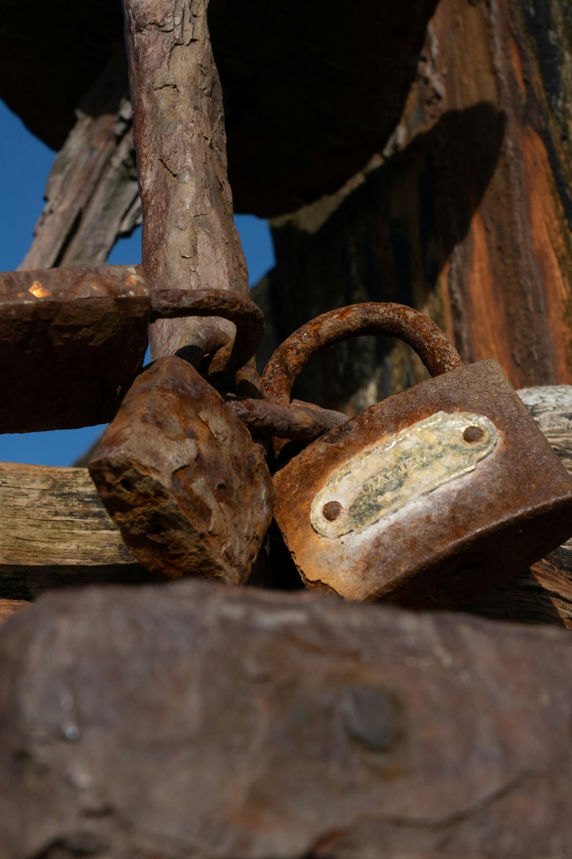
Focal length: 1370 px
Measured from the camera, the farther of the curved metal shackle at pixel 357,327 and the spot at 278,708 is the curved metal shackle at pixel 357,327.
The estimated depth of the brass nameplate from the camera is two hundred ninety-eight millimetres.
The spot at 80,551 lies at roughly three hundred thirty-seven millimetres from the camera.
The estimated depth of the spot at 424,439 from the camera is three hundred three millimetres.
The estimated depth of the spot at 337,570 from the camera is two hundred eighty-eight millimetres.
